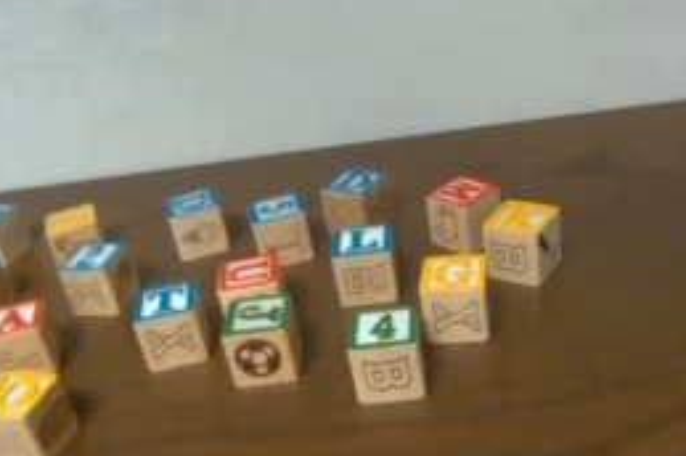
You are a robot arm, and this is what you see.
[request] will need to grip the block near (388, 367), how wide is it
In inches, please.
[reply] 1.1
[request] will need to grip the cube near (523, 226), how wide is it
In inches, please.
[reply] 1.5
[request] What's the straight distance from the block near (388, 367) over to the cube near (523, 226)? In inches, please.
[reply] 4.3
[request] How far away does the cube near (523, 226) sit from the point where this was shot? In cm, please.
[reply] 42.4
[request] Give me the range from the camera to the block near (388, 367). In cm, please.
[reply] 36.8
